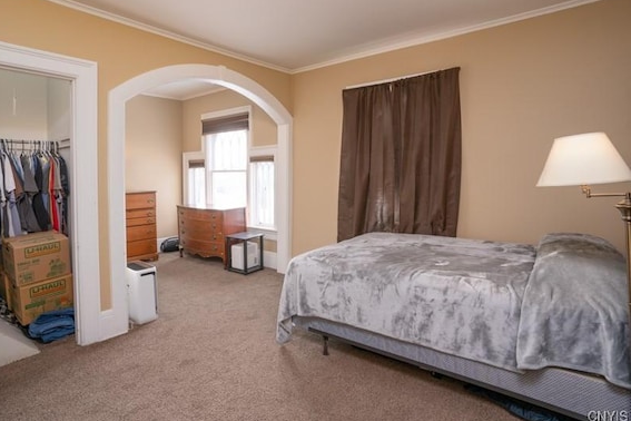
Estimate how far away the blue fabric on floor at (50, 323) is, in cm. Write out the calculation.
Endpoints: (27, 333), (74, 317)
True size ≈ 42.1 cm
Size in the image = √((74 − 27)² + (333 − 317)²) = 50 px
Focal length ≈ 350 px
Distance = focal length × true size ÷ size in the image = 350 × 42.1 ÷ 50 = 294.7 cm
